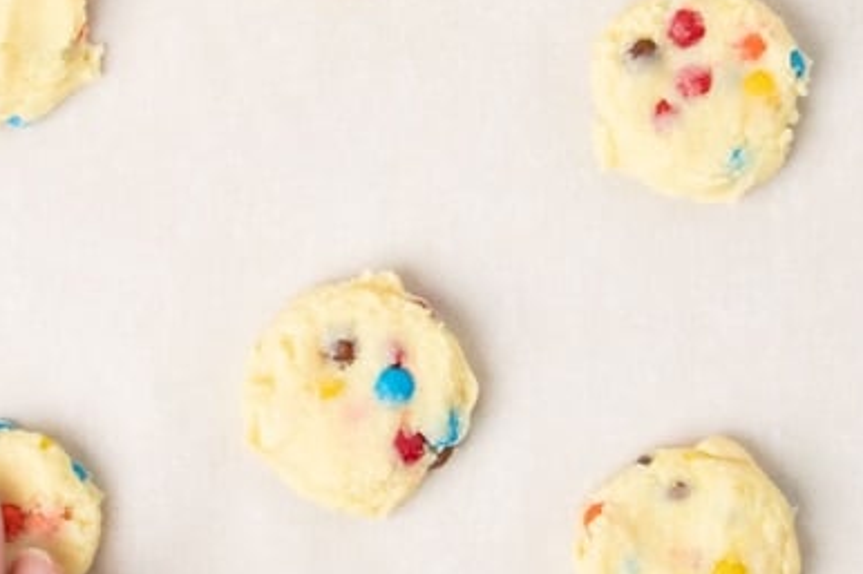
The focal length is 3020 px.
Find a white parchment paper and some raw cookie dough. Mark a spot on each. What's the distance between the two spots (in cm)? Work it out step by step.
White parchment paper: at (526, 215), depth ≈ 79.5 cm
Raw cookie dough: at (358, 394), depth ≈ 77.8 cm
Gap in the image plane ≈ 6.3 cm
Depth gap = 79.5 − 77.8 = 1.7 cm
Distance = √(gap in the image plane² + depth gap²) = √(6.3² + 1.7²) = 6.5 cm
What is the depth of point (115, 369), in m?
0.79
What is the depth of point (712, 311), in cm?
79.5
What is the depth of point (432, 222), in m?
0.79
